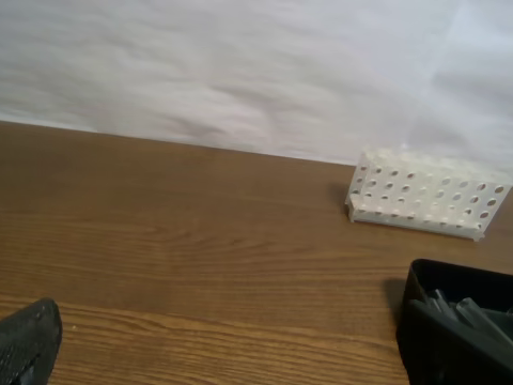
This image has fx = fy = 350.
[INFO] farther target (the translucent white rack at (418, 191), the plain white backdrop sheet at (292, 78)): plain white backdrop sheet
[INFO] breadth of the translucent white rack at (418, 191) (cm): 10
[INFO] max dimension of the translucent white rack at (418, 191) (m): 0.19
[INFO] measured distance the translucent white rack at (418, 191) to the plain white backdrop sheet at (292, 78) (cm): 27
